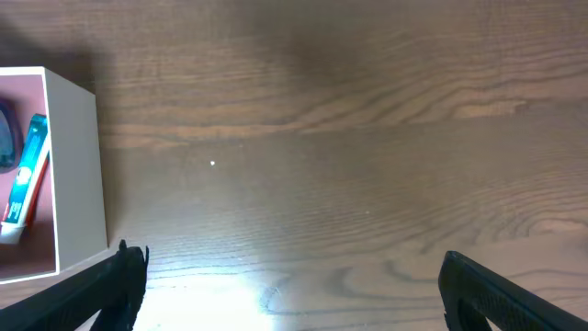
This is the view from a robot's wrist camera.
depth from camera for the spot at pixel (503, 203)
[A] 42.5 cm [B] 89.8 cm [C] 20.2 cm
-> A
Is the spot at pixel (542, 40) further back in the scene than the spot at pixel (194, 267)?
[A] Yes [B] No
-> A
How far is the spot at pixel (506, 21) from where the picture was taken?
[A] 202.5 cm [B] 20.6 cm [C] 44.1 cm [D] 94.5 cm
-> C
How far is the spot at pixel (27, 293) from the spot at pixel (42, 189)?
[A] 23.7 cm [B] 46.8 cm [C] 12.0 cm [D] 6.1 cm
-> C
